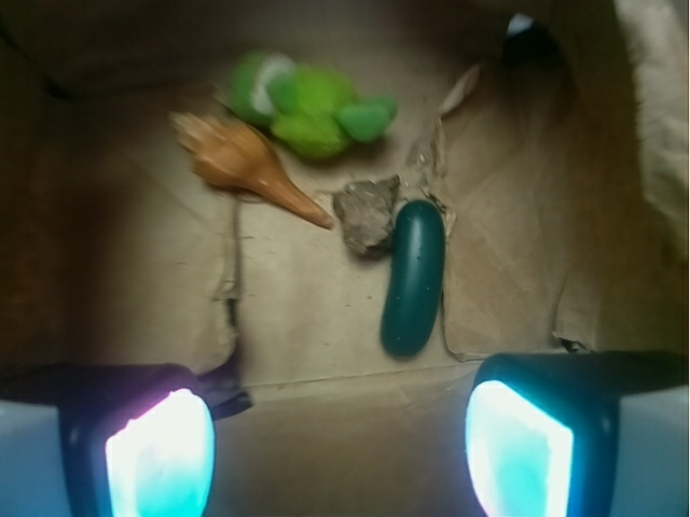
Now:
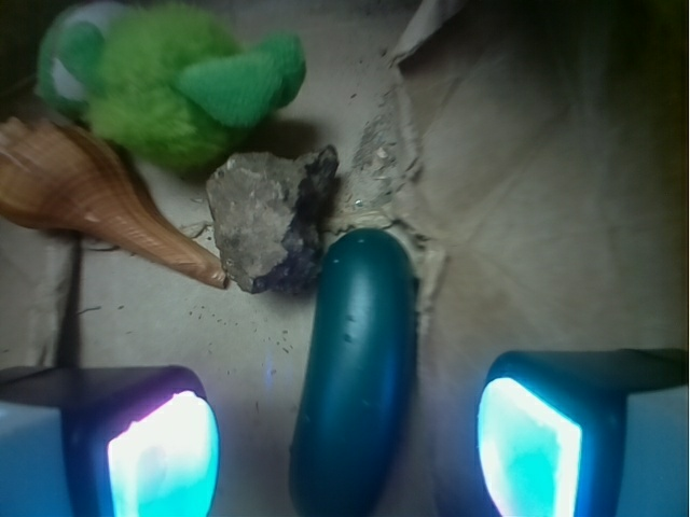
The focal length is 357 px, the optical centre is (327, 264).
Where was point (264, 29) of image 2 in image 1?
[355, 75]
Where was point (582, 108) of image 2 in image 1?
[531, 143]
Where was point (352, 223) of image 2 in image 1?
[405, 196]
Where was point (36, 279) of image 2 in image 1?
[206, 218]
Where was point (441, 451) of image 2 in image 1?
[449, 317]
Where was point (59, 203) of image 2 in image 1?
[249, 171]
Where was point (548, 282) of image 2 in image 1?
[506, 234]
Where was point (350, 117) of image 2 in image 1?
[405, 136]
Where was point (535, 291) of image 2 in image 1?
[499, 238]
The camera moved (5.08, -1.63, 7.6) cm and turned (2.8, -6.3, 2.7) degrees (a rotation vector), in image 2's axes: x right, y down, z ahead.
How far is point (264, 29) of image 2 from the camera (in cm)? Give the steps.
Same point in image 1: (355, 75)
Lens distortion: too large to triangulate
Depth ≈ 11.0 cm
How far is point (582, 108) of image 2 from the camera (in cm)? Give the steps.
Same point in image 1: (531, 143)
Lens distortion: too large to triangulate
Depth ≈ 9.1 cm
